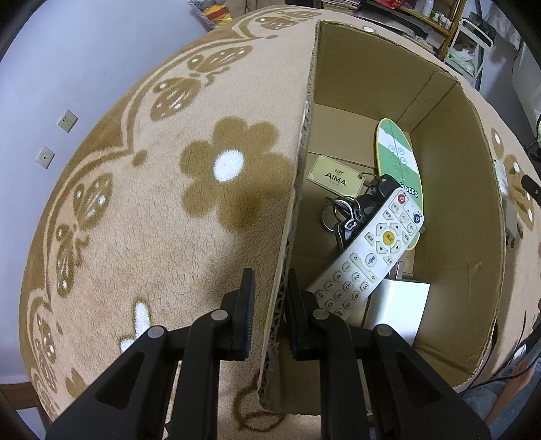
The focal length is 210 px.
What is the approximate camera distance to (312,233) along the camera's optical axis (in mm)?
176

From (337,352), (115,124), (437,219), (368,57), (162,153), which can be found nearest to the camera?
(337,352)

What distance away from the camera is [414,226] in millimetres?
146

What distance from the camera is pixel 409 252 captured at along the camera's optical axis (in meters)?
0.171

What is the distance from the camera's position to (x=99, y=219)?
19.1 cm

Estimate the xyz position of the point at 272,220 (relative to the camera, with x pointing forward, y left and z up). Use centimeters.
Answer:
(17.9, -0.3, 0.0)

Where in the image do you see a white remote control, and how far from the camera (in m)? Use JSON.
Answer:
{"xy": [369, 250], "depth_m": 0.146}

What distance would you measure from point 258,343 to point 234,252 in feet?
0.272

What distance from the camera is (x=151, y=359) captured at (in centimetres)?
5.0

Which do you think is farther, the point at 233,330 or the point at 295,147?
the point at 295,147

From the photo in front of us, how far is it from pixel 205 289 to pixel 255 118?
0.585 feet

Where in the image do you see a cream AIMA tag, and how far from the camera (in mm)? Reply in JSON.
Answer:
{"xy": [335, 176], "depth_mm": 183}

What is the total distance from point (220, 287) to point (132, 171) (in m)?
0.169

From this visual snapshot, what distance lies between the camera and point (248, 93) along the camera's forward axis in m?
0.218

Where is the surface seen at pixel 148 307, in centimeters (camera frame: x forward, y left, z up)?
(16.6, 11.5, -8.3)

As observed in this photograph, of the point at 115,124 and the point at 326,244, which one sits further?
the point at 115,124

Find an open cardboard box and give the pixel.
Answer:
(301, 204)

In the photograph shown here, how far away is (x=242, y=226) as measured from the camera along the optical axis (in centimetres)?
18.0

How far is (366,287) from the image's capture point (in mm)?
145

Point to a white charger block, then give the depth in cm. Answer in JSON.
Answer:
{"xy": [399, 308], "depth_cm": 13.3}

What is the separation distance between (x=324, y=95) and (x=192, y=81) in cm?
19.4
